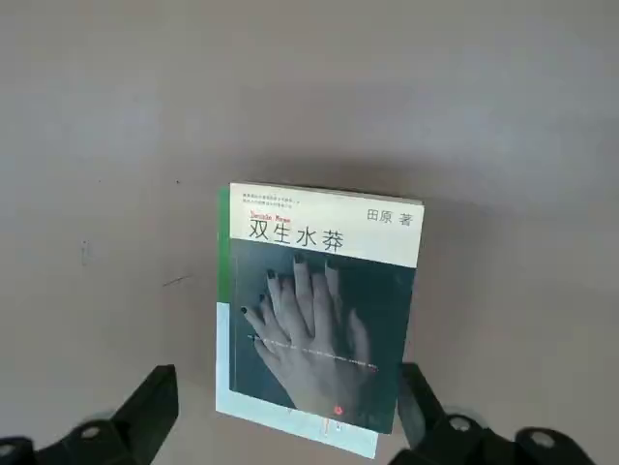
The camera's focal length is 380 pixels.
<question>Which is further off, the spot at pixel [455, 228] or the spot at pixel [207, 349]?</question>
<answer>The spot at pixel [207, 349]</answer>
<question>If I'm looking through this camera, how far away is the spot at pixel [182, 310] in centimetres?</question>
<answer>43.8 cm</answer>
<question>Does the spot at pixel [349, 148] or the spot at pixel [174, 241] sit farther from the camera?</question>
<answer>The spot at pixel [174, 241]</answer>
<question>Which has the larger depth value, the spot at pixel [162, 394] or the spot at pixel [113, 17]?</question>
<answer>The spot at pixel [113, 17]</answer>
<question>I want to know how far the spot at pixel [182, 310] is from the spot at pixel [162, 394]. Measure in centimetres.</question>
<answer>33.0 cm</answer>
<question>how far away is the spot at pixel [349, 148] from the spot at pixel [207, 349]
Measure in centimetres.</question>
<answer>28.1 cm</answer>
